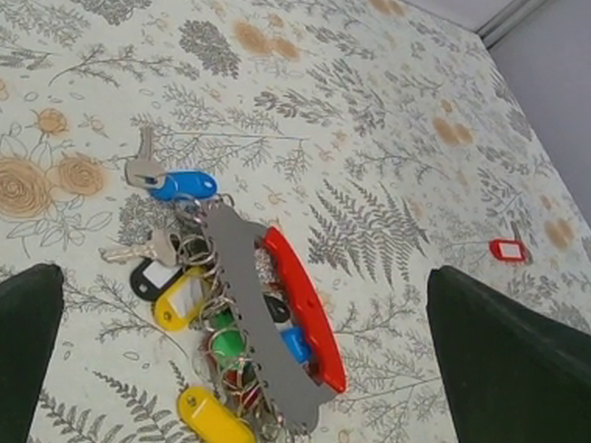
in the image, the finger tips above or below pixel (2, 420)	Above.
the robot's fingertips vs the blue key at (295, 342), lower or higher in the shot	Higher.
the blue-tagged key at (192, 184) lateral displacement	Left: 36 millimetres.
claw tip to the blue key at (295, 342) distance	236 millimetres.
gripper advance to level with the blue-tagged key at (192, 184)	174 millimetres.
